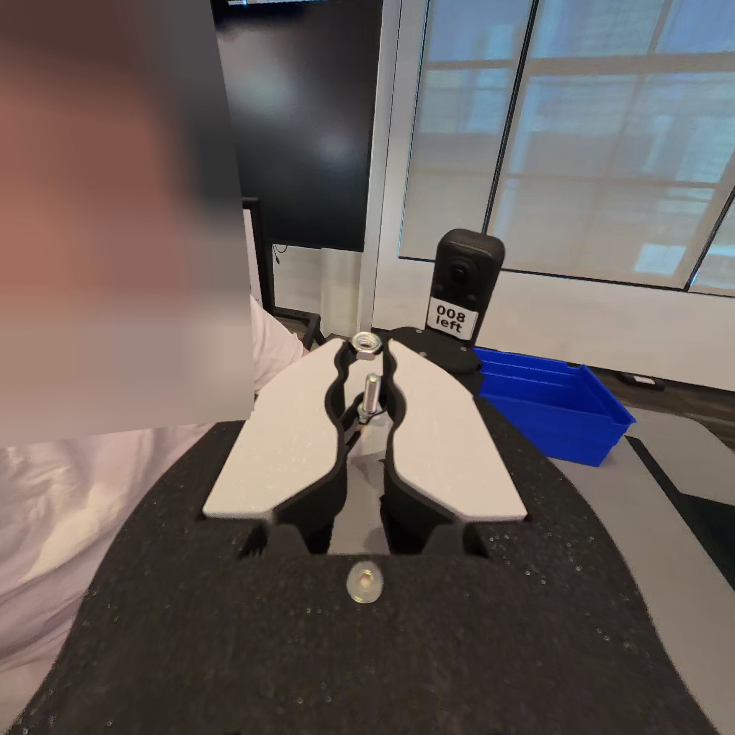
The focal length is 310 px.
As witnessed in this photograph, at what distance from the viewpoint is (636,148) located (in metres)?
2.165

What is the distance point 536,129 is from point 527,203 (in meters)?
0.490

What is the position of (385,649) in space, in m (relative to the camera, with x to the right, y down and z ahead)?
(0.002, 0.038, 0.042)

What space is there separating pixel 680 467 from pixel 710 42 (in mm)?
2996

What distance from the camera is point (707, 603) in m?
0.327

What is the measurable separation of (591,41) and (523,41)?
16.73 inches

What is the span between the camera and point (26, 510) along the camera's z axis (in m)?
0.239

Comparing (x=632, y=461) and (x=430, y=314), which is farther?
(x=632, y=461)

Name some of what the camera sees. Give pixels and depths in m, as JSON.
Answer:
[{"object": "blue bin", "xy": [557, 414], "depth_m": 0.474}, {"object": "nut", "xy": [366, 347], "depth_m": 0.137}]

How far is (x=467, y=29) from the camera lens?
2184 mm

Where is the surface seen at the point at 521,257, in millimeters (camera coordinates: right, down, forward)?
(1313, -936, 2622)

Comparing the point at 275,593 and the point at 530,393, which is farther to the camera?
the point at 530,393

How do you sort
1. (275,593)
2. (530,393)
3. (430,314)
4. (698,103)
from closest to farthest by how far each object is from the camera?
(275,593) → (430,314) → (530,393) → (698,103)

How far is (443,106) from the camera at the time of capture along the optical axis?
2387 millimetres

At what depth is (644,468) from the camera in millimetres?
514

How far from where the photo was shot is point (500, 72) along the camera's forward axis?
7.281ft

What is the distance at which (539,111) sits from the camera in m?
2.238

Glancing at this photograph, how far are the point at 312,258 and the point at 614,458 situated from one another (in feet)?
9.831
